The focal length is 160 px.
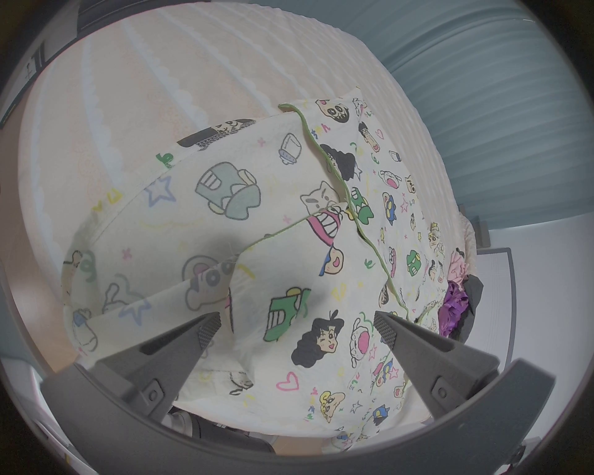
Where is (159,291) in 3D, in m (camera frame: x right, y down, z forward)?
(-0.087, 0.034, 0.079)

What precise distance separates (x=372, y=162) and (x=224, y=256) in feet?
0.821

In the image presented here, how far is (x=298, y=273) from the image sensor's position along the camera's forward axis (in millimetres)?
117

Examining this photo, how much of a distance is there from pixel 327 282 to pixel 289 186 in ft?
0.323

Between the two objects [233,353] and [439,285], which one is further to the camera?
[439,285]

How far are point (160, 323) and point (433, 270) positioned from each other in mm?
506

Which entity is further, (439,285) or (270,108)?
(439,285)

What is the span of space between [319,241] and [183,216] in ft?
0.340

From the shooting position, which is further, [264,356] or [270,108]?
[270,108]

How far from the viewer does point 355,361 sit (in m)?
0.156

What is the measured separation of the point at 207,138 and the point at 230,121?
31 mm

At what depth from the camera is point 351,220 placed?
0.555 feet

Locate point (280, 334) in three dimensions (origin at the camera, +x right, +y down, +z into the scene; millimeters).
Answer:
(-12, 70, 105)

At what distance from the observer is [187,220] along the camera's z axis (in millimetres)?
94

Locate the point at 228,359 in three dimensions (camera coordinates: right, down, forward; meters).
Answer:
(-0.050, 0.089, 0.094)

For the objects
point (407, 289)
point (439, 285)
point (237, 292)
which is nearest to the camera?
point (237, 292)

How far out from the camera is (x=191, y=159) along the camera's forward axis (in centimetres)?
9.7

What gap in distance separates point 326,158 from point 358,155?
90 millimetres

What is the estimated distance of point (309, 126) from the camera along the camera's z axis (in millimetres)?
148

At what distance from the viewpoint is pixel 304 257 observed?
0.123 m

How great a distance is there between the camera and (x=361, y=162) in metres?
0.210

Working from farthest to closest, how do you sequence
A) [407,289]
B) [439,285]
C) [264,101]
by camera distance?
[439,285]
[407,289]
[264,101]

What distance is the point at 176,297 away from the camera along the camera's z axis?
85 mm
